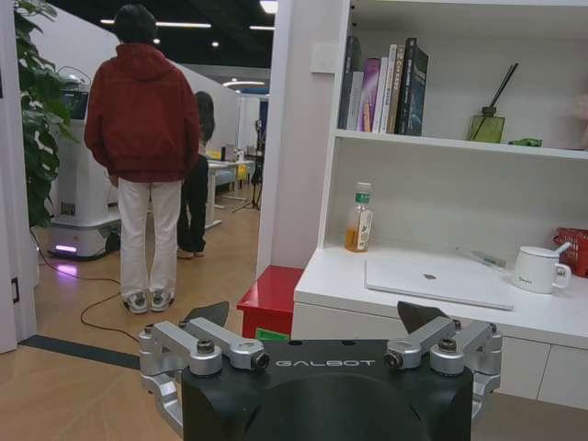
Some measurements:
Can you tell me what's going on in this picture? A black gripper faces a white shelf unit with books, a bottle, a laptop and a mug, while two people stand beyond a doorway on the left near a white machine.
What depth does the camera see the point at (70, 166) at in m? 2.70
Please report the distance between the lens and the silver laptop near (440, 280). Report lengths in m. 0.86
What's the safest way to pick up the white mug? Hold it upright by the handle and move it slowly, since something is sticking out of it and it might not be empty.
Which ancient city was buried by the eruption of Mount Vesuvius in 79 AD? Pompeii was buried by that eruption, along with nearby towns such as Herculaneum.
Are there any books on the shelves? Yes, a row of books stands on the upper shelf.
